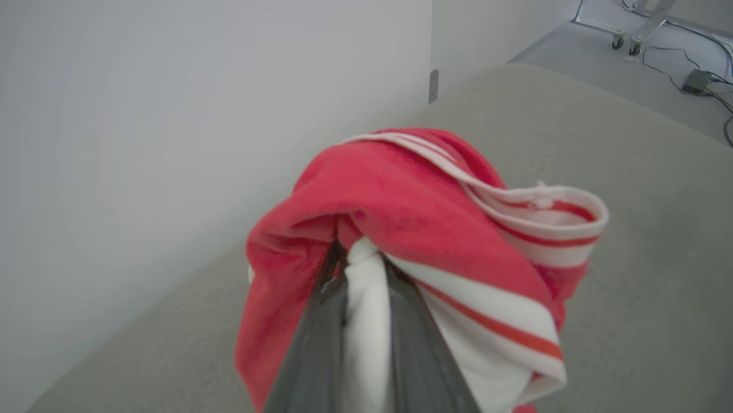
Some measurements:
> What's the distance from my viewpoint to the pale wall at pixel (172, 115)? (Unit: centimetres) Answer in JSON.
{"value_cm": 36.5}
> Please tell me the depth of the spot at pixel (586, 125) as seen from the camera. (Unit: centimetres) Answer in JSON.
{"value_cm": 39.8}
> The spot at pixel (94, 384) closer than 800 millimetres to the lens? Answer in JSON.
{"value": true}
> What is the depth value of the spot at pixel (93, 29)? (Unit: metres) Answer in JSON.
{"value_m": 0.268}
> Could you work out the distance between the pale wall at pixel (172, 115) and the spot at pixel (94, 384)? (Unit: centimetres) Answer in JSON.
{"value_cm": 33.7}
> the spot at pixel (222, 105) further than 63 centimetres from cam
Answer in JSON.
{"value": false}
